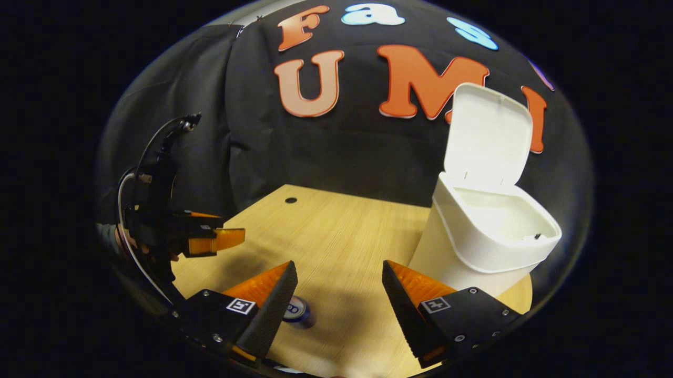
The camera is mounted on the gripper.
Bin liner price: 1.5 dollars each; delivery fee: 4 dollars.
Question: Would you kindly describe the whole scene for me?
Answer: A fisheye view shows a light wooden table with a white lidded container on the right and a small, dark blue cylindrical object near the gripper's fingers. Black fabric hangs behind the table, decorated with colorful letters. Another black and orange gripper device is visible on the left.

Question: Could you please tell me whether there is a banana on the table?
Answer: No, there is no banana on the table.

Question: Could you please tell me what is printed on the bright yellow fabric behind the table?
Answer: The fabric behind the table is actually black rather than bright yellow, and it has colorful letters on it.

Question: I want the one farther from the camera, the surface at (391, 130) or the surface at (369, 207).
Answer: the surface at (369, 207)

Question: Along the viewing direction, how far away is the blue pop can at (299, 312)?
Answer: around 17.5cm

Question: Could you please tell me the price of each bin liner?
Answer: Each bin liner costs 1.5 dollars.

